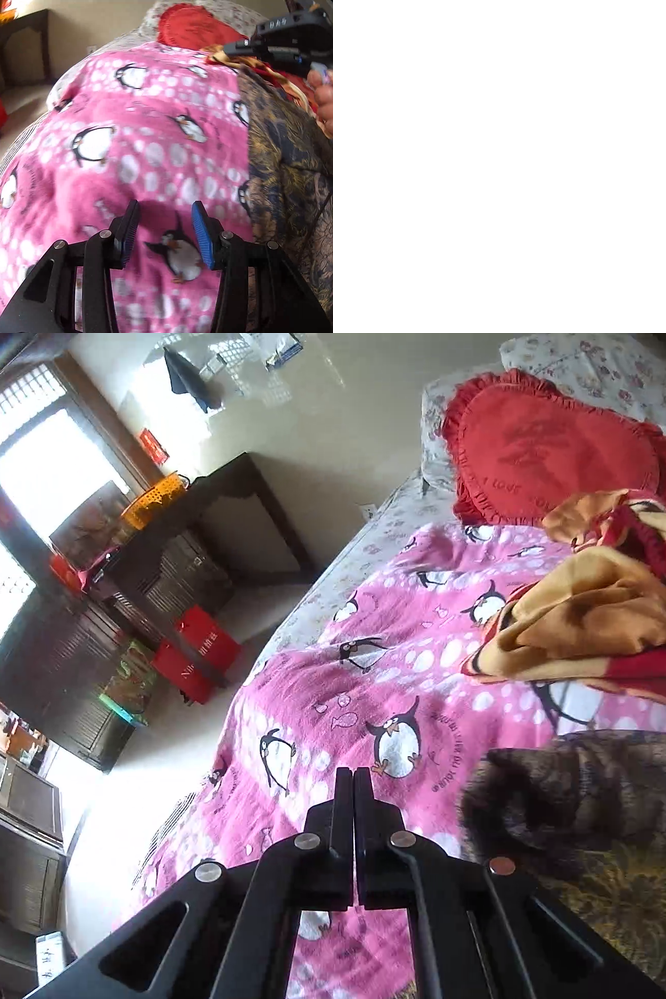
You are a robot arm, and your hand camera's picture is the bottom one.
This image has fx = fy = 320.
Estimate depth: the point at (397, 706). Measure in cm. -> 22.2 cm
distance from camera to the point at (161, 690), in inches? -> 67.3 in
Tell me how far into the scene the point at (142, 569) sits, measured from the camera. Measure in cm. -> 98.5 cm
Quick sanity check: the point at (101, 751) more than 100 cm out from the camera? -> Yes
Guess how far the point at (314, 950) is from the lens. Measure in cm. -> 15.0 cm
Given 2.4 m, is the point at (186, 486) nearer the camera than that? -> Yes
